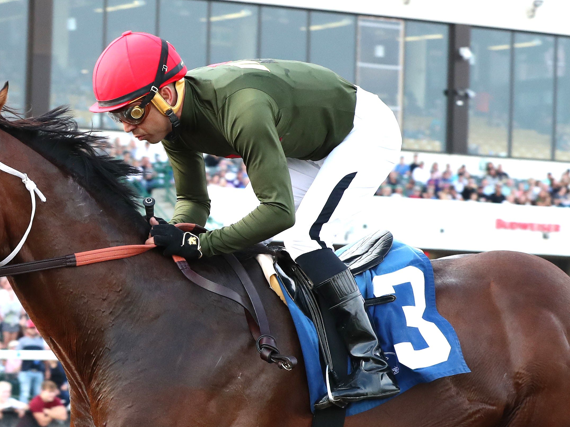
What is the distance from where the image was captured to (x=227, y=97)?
6.34m

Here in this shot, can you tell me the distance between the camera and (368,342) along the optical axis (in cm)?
649

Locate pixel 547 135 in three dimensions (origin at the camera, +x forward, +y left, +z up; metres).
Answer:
(48.03, -6.06, 1.80)

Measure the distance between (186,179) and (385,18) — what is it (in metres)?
37.5

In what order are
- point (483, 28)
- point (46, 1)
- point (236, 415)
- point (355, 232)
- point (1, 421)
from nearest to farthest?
point (236, 415) → point (1, 421) → point (355, 232) → point (46, 1) → point (483, 28)

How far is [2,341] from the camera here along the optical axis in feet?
64.0

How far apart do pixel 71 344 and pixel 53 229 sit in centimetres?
36

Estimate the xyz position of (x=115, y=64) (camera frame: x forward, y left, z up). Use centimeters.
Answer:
(623, 51, 45)

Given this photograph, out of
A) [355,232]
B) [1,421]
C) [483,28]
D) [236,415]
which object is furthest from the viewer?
[483,28]

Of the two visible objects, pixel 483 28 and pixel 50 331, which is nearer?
pixel 50 331

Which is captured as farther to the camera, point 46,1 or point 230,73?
point 46,1

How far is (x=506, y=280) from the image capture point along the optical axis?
7.38 m

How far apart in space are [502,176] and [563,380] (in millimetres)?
36192

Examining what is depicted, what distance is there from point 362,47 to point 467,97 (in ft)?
9.88

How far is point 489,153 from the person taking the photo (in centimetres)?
4646

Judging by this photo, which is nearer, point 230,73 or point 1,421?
point 230,73

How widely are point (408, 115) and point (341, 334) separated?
128 ft

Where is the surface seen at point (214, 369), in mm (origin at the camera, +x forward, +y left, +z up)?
(6203, 212, -469)

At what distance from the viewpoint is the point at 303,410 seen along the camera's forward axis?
6477mm

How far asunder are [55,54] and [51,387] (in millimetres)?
21624

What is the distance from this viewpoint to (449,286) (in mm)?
7238

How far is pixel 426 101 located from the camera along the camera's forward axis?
151ft

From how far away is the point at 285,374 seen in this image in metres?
6.43
